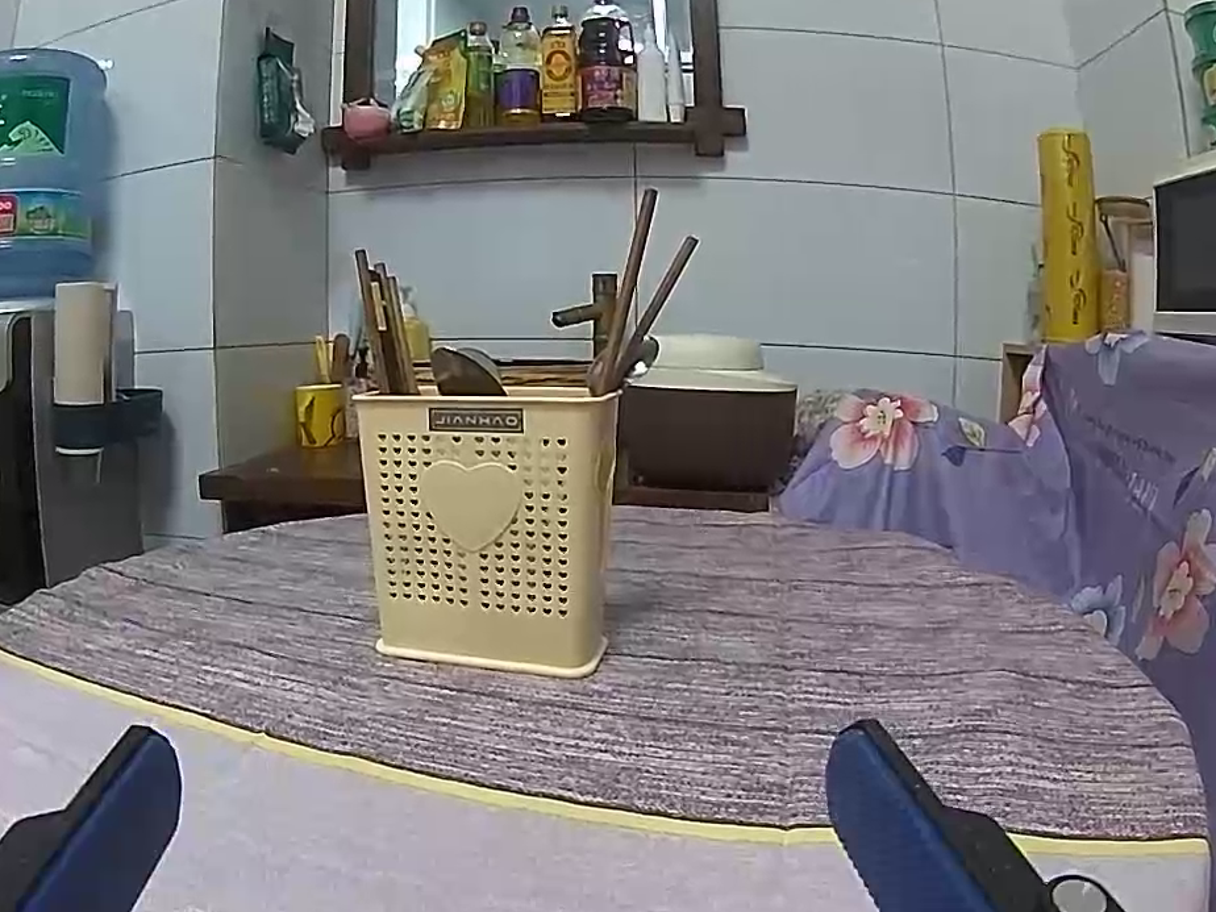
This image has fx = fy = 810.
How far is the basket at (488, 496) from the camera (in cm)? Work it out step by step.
Real size ~ 13.4 cm
Edges: (370, 522), (607, 535)
Size in the image = sqrt((607 - 370)**2 + (535 - 522)**2) = 237 px
Distance = focal length * real size / size in the image = 810 * 13.4 / 237 = 45.8 cm
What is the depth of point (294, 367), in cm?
140.8
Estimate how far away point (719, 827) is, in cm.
29.4
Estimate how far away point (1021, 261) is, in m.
1.218
